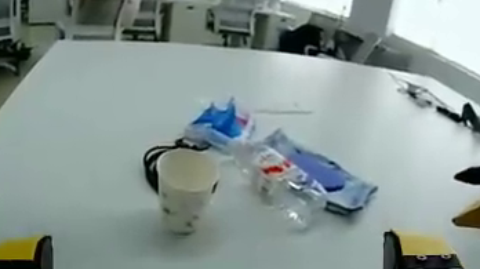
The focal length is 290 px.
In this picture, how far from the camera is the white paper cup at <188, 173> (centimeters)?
32.6 cm.
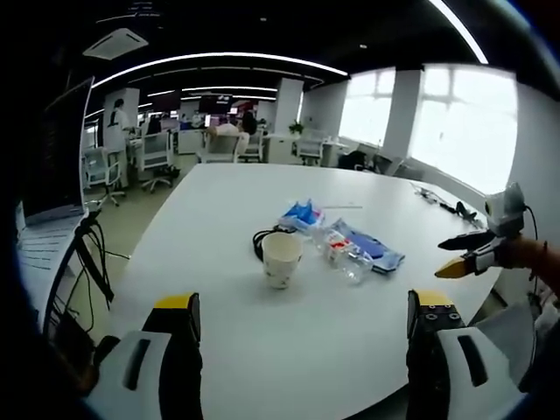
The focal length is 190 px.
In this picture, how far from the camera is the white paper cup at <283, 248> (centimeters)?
31.3 cm.
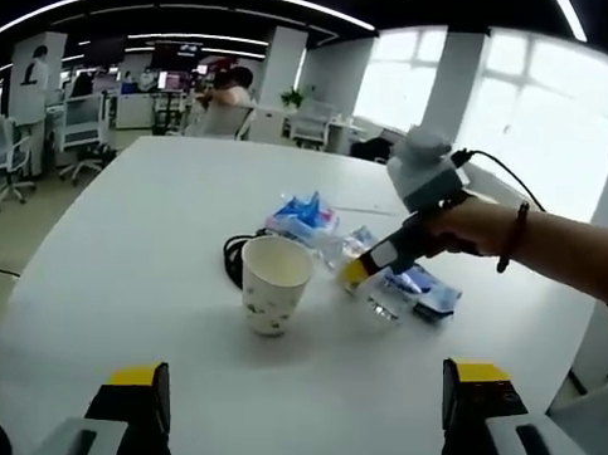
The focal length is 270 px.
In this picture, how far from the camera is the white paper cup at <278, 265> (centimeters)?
26.0 cm.
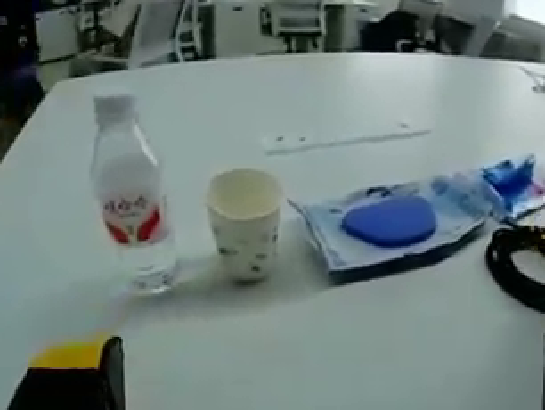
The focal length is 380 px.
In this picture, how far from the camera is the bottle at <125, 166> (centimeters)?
23.5 cm.
